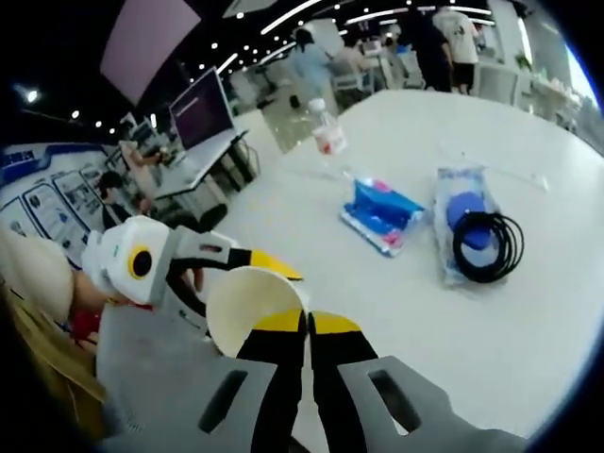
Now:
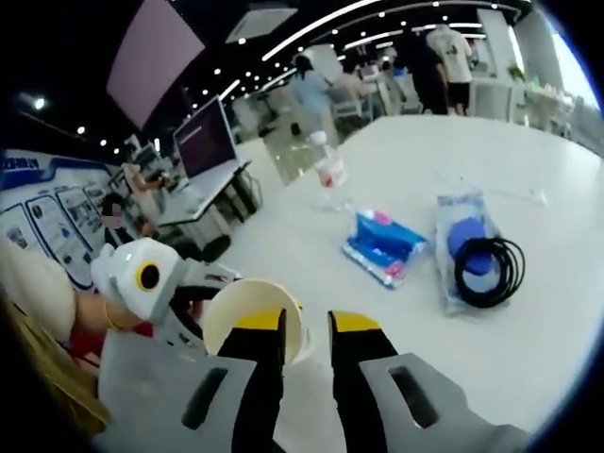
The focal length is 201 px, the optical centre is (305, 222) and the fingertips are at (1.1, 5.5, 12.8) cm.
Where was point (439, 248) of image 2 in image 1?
[437, 219]
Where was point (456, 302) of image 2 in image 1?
[454, 274]
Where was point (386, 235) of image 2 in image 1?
[385, 202]
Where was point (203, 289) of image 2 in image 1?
[201, 260]
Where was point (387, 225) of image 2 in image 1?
[386, 192]
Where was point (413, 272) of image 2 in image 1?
[412, 240]
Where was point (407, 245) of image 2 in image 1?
[405, 213]
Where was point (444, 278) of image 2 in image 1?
[443, 250]
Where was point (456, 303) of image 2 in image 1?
[454, 275]
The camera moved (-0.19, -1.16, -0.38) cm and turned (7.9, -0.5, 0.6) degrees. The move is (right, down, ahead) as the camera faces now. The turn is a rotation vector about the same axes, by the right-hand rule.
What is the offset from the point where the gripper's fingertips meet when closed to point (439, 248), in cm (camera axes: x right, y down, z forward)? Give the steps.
In image 1: (437, 219)
Lens distortion: too large to triangulate
Depth ≈ 25.1 cm
Right of the camera ≈ 20.0 cm
Down from the camera ≈ 4.0 cm
From the fingertips = (right, down, depth) − fingertips = (20.0, 4.0, 25.1) − (1.1, 5.5, 12.8) = (18.9, -1.5, 12.3) cm
Is that point where the fingertips would close? no
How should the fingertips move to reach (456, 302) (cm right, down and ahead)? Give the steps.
In image 1: (454, 274)
Lens distortion: too large to triangulate
Depth ≈ 17.9 cm
Right of the camera ≈ 18.4 cm
Down from the camera ≈ 9.8 cm
From the fingertips = (right, down, depth) − fingertips = (18.4, 9.8, 17.9) − (1.1, 5.5, 12.8) = (17.3, 4.3, 5.1) cm
Is that point where the fingertips would close? no
